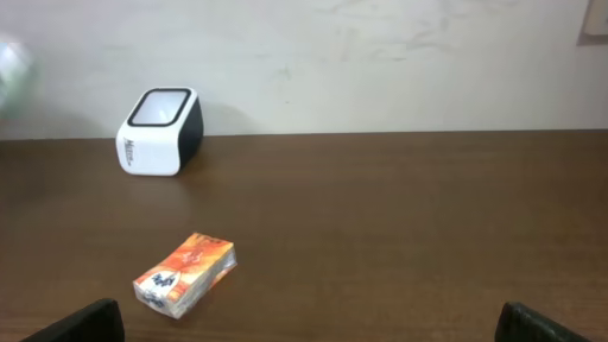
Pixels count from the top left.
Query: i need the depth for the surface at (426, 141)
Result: Approx. 0.58 m.
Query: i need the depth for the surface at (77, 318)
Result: Approx. 0.08 m.
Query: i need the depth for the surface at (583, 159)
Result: Approx. 0.51 m.
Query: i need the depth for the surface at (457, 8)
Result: Approx. 0.54 m.
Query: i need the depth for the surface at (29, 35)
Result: Approx. 0.60 m.
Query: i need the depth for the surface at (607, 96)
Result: Approx. 0.58 m.
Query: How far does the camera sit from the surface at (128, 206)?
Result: Approx. 0.47 m.
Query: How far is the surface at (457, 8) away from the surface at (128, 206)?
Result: Approx. 0.51 m.
